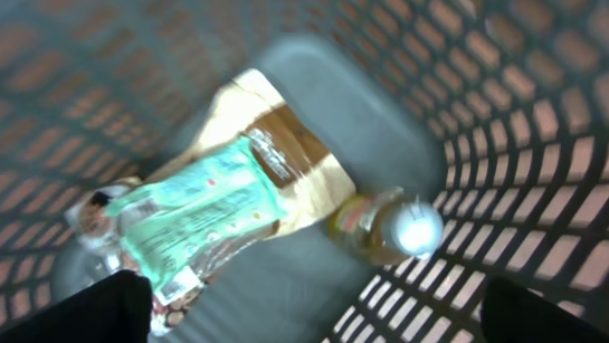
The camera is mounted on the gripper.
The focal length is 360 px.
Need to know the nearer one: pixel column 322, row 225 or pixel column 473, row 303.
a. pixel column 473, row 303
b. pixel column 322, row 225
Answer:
a
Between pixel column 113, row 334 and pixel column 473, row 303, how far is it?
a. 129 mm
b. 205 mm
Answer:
b
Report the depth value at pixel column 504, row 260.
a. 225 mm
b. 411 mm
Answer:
a
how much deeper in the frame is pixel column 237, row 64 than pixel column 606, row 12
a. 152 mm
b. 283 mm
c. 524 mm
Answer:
a
